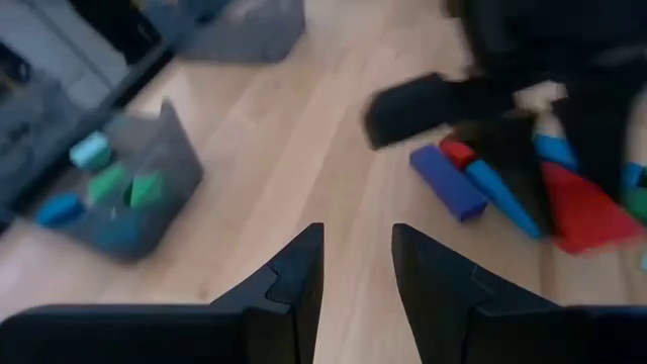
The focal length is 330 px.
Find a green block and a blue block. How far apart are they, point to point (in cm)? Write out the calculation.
Green block: pixel (147, 191), depth: about 27.1 cm
Blue block: pixel (463, 198), depth: about 26.0 cm
Difference in the image plane: about 25.9 cm
Depth difference = 27.1 - 26.0 = 1.1 cm
Straight-line distance = sqrt(difference in the image plane^2 + depth difference^2) = sqrt(25.9^2 + 1.1^2) = 25.9 cm
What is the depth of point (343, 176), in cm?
31.0
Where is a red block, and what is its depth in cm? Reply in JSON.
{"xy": [459, 153], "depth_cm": 28.1}
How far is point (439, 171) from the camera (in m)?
0.280
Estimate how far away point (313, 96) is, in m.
0.389
